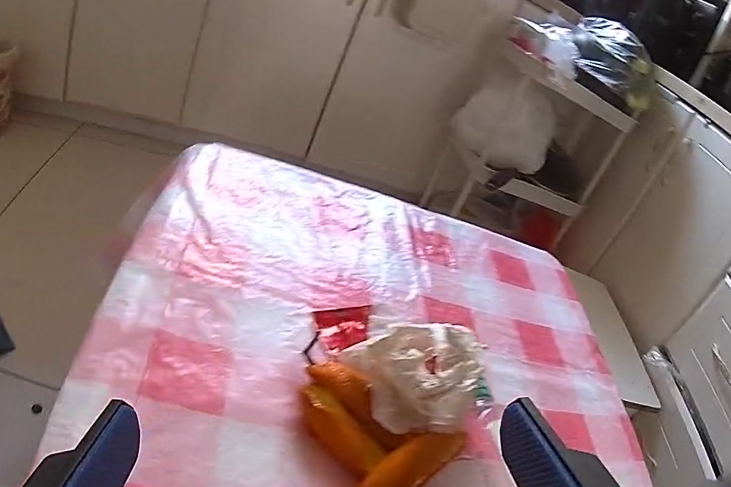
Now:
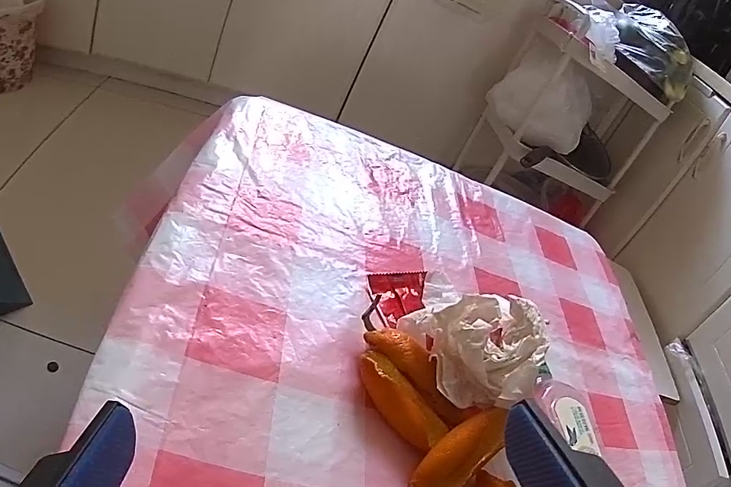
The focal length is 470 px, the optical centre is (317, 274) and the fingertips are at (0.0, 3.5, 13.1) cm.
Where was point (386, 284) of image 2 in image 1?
[331, 319]
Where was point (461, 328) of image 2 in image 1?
[394, 359]
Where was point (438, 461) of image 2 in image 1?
[377, 485]
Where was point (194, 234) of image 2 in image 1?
[147, 281]
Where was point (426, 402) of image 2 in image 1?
[364, 429]
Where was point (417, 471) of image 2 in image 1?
out of view
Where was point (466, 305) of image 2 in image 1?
[400, 336]
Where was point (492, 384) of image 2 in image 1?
[426, 410]
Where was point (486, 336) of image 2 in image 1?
[419, 364]
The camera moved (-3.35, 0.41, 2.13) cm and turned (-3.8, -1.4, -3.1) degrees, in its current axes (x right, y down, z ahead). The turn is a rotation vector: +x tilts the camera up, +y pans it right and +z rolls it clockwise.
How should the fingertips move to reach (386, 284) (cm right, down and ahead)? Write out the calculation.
Same point in image 1: (331, 319)
Lens distortion: small
Corrected for the turn = (331, 319) rotated by (3.8, 1.4, 3.1) degrees = (341, 289)
Parallax in x = 341 - 386 = -45 px
Pixels from centre = 341 - 317 = 24 px
Depth = (focal length * move right - pixels from centre * move ahead) / parallax = (470 * (-3.35) - 24 * 2.13) / (-45) = (-1574.5 - 51.12) / (-45) = -1625.62 / (-45) = 36.1 cm
Right of the camera = (x - centre x) * depth / focal length = (386 - 317) * 36.1 / 470 = 5.3 cm
Down from the camera = (y - centre y) * depth / focal length = (284 - 274) * 36.1 / 470 = 0.8 cm
From the fingertips = (right, down, depth) - fingertips = (5.3, 0.8, 36.1) - (0.0, 3.5, 13.1) = (5.3, -2.7, 23.0) cm
Would the fingertips close on that exact spot? no
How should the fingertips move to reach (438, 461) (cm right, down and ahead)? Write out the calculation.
Same point in image 1: (377, 485)
Lens distortion: too large to triangulate
Depth by eye ~ 24.1 cm
Right of the camera ~ 6.8 cm
Down from the camera ~ 10.4 cm
From the fingertips = (right, down, depth) - fingertips = (6.8, 10.4, 24.1) - (0.0, 3.5, 13.1) = (6.8, 6.9, 11.0) cm
Would the fingertips close on that exact spot? no
